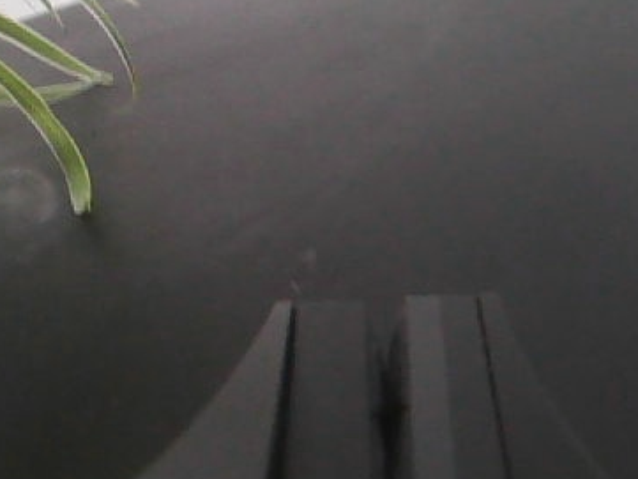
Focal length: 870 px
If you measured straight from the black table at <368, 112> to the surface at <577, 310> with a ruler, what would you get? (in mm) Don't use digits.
Two hundred four millimetres.

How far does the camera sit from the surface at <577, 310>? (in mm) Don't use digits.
Three hundred twenty-two millimetres.

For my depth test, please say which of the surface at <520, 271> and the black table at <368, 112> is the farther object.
The black table at <368, 112>.

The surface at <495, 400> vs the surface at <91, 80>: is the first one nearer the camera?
Yes.

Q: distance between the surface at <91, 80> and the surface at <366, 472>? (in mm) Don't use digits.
Five hundred ninety-three millimetres.

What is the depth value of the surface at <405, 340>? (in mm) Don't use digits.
One hundred four millimetres.

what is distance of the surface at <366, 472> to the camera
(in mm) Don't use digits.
Eighty-eight millimetres.

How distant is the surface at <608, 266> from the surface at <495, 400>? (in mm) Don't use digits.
Two hundred fifty-eight millimetres.

